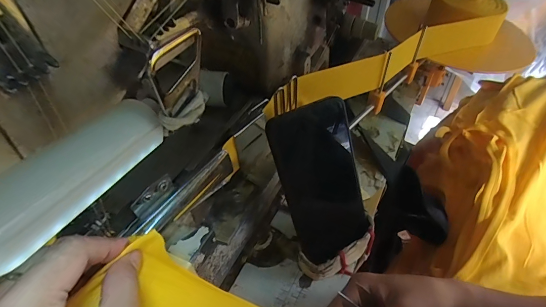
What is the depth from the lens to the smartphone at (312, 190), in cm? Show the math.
Edges: (292, 110), (337, 256)
Actual span across the view ≈ 15.1 cm
Span in pixels = √((337 − 292)² + (256 − 110)²) = 153 px
Focal length ≈ 330 px
Depth = focal length × actual span / span in pixels = 330 × 15.1 / 153 = 32.6 cm
